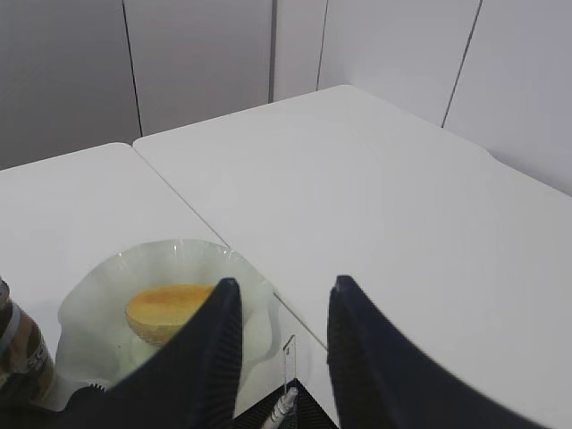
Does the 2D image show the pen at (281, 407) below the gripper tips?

yes

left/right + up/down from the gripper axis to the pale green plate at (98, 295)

left: 19.9 centimetres / down: 22.7 centimetres

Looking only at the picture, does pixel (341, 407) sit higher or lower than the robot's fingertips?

lower

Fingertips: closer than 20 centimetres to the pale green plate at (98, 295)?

no

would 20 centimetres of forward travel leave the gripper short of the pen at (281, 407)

no

